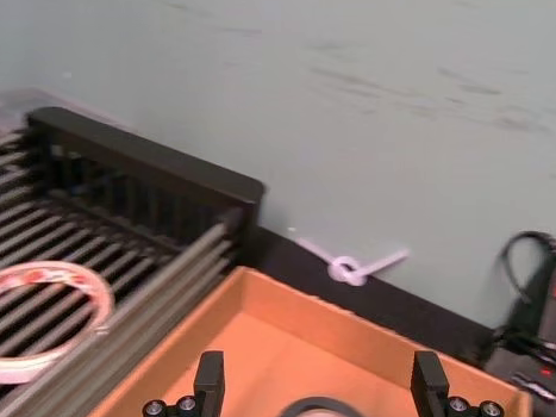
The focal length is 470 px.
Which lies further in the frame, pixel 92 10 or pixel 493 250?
pixel 92 10

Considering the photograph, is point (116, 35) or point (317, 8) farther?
point (116, 35)

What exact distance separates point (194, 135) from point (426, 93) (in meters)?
0.228

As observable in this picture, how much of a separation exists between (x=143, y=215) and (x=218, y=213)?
3.30 inches

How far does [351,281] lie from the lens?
1.283 feet

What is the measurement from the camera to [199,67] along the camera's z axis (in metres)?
0.422

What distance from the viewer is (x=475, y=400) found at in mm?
283

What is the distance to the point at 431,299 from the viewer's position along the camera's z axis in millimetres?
385

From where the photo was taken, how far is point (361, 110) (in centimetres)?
35.4

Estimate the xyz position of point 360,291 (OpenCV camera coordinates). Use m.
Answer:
(0.069, 0.070, 0.388)

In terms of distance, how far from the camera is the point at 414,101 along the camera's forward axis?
1.080 feet

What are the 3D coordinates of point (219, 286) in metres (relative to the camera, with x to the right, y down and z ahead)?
(-0.041, 0.055, 0.332)

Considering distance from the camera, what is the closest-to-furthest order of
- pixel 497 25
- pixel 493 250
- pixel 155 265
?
pixel 497 25
pixel 493 250
pixel 155 265

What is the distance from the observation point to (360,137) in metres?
0.363

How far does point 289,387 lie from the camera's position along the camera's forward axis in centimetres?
29.7

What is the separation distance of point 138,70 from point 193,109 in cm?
7.1

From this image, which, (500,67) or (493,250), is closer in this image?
(500,67)

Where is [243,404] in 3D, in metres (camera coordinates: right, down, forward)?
(-0.021, 0.120, 0.283)

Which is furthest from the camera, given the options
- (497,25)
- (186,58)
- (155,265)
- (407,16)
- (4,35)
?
(4,35)

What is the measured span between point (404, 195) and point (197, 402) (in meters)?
0.254

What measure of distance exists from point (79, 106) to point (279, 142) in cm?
24.6

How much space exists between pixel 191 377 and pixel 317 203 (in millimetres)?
182

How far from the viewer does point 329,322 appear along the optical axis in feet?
1.038
